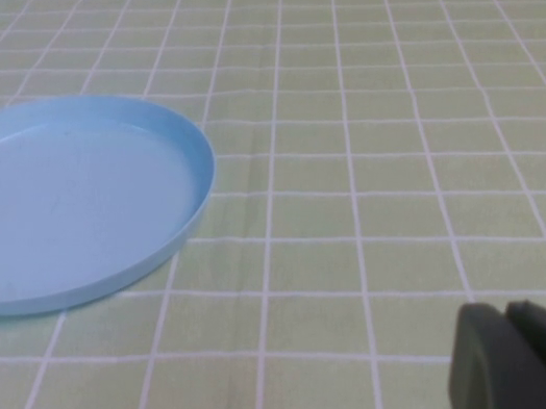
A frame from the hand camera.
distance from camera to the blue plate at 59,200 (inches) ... 14.9
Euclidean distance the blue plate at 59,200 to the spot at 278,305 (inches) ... 6.1
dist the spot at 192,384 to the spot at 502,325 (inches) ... 7.8
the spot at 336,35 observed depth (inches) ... 21.7
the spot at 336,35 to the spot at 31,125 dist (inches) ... 10.4
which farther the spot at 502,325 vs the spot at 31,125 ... spot at 31,125
